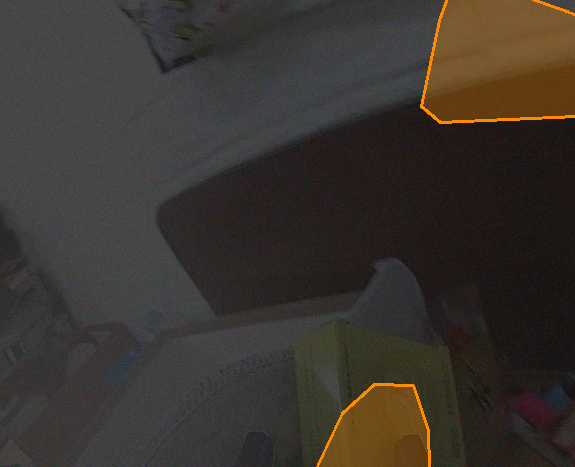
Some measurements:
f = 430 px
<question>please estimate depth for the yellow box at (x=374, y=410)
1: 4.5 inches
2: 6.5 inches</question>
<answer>1</answer>
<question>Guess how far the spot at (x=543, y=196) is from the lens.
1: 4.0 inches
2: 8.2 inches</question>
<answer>2</answer>
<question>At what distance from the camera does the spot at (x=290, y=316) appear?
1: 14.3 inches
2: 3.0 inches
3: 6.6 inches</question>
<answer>1</answer>
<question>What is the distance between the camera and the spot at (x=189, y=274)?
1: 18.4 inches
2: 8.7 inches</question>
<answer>1</answer>
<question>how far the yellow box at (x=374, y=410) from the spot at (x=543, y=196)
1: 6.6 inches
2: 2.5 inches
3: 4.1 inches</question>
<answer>1</answer>
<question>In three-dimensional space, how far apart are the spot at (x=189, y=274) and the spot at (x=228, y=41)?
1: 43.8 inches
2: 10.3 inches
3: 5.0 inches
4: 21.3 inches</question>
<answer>2</answer>
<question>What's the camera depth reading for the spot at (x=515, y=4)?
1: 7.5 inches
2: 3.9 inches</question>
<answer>1</answer>
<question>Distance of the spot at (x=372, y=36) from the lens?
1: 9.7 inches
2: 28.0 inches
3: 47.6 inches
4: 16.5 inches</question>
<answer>1</answer>
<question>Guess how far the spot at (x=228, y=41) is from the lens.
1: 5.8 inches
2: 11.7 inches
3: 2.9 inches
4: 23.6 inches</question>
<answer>2</answer>
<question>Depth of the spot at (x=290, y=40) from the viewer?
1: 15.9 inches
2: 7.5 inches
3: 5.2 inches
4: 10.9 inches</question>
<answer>4</answer>
